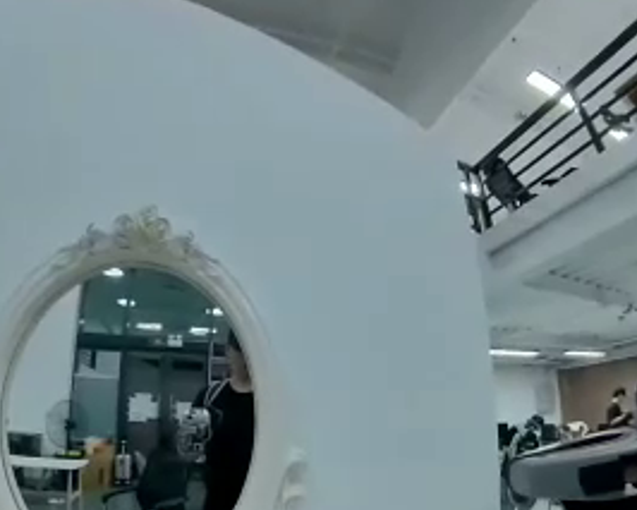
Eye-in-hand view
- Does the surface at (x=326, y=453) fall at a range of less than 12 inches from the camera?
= No.
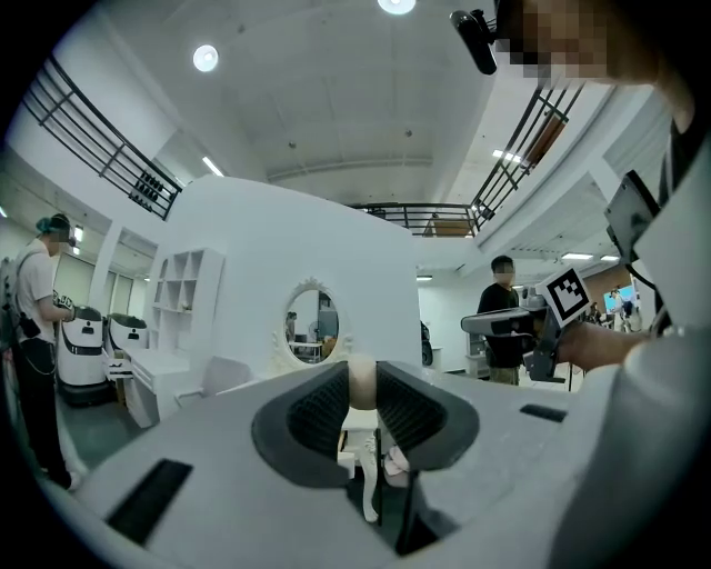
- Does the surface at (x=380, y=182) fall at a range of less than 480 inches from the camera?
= Yes.
